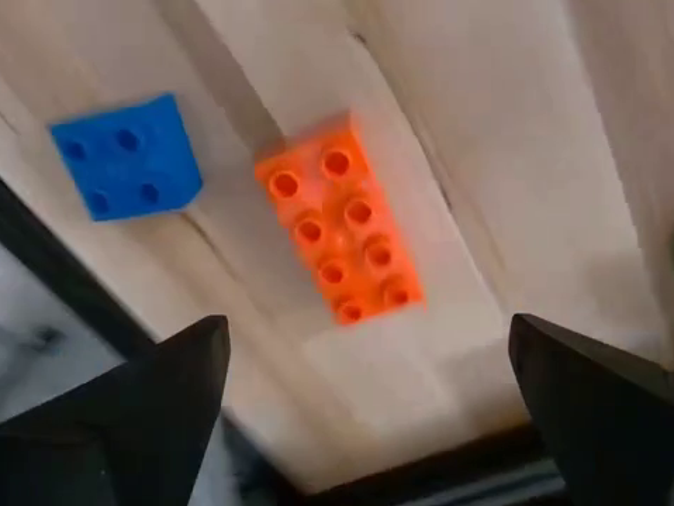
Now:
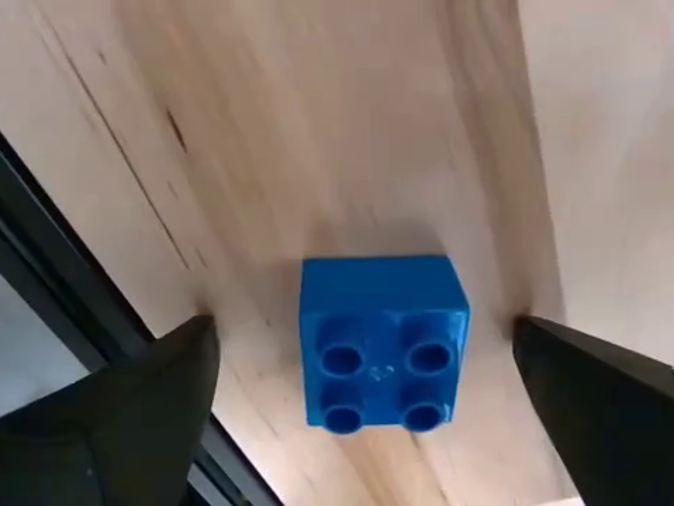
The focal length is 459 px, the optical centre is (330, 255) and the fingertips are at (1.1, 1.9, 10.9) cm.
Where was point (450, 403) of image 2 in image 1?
[169, 178]
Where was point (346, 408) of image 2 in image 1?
[93, 191]
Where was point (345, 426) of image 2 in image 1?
[100, 207]
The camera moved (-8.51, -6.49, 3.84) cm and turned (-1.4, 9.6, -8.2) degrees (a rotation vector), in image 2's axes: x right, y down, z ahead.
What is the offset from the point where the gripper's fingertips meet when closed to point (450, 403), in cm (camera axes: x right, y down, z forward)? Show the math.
In image 1: (169, 178)
Lens distortion: small
Without the rotation = (169, 178) rotated by (1.4, -9.6, 8.2) degrees = (90, 130)
Parallax in x = 90 − 450 = -360 px
Pixels from centre = 90 − 330 = -240 px
Depth = (focal length × move right − pixels from centre × move ahead) ÷ parallax = (459 × (-8.51) − (-240) × 3.84) ÷ (-360) = (-3906.09 − (-921.6)) ÷ (-360) = -2984.49 ÷ (-360) = 8.3 cm
Right of the camera = (x − centre x) × depth ÷ focal length = (450 − 330) × 8.3 ÷ 459 = 2.2 cm
Down from the camera = (y − centre y) × depth ÷ focal length = (403 − 255) × 8.3 ÷ 459 = 2.7 cm
From the fingertips = (right, down, depth) − fingertips = (2.2, 2.7, 8.3) − (1.1, 1.9, 10.9) = (1.1, 0.8, -2.6) cm
Between the fingers? maybe
